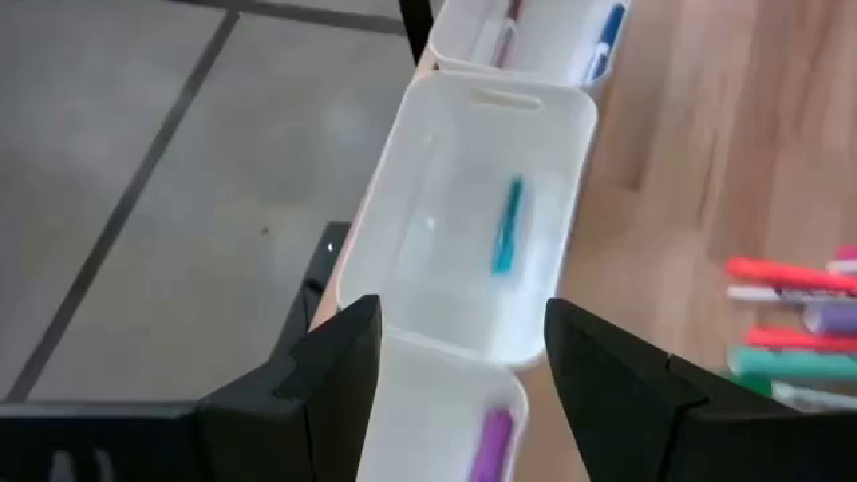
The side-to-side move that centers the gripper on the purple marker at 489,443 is 0.029 m to the right.
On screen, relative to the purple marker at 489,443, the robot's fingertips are higher.
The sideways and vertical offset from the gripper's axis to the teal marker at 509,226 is 0.051 m to the right and 0.048 m down.
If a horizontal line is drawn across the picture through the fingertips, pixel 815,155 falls above it.
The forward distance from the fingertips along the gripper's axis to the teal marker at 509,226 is 0.233 m.
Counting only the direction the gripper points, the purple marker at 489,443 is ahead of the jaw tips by 0.135 m.
